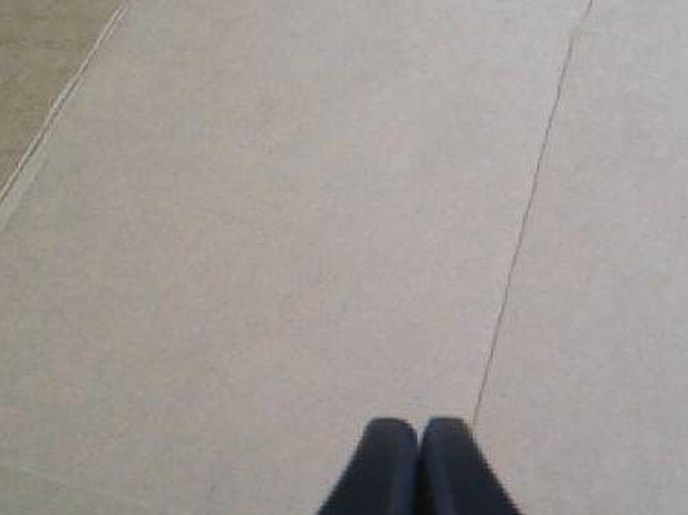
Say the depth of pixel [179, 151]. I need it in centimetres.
35.0 centimetres
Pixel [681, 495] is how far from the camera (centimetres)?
26.0 centimetres
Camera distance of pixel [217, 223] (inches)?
13.0 inches
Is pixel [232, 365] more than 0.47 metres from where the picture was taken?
no
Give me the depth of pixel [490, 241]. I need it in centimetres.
31.3 centimetres
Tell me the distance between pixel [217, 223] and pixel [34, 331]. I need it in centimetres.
7.1 centimetres
